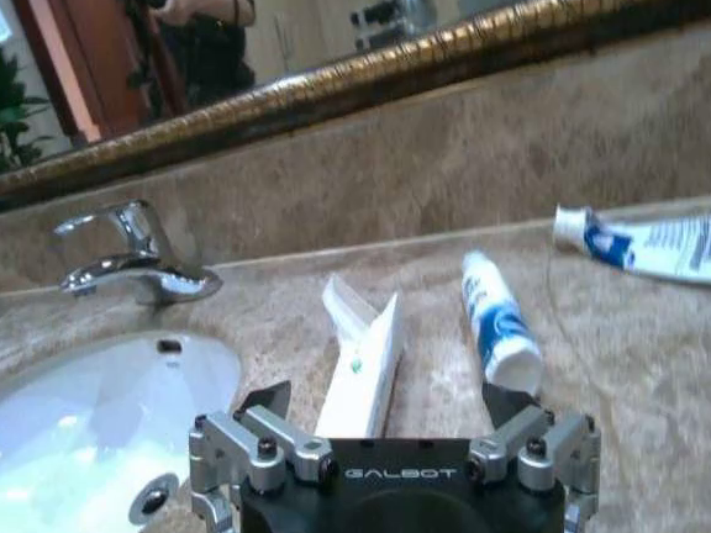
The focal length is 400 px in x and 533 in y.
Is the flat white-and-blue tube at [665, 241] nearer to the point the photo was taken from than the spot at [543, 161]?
yes

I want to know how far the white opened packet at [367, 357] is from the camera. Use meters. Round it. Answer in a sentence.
The white opened packet at [367, 357] is at a depth of 0.29 meters.

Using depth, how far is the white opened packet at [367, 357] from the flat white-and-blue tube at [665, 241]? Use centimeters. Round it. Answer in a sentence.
Measured point to point, the white opened packet at [367, 357] and the flat white-and-blue tube at [665, 241] are 27 centimeters apart.

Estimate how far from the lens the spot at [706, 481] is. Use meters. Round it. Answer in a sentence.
The distance from the camera to the spot at [706, 481] is 0.20 meters.

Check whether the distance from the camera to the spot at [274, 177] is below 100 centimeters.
yes

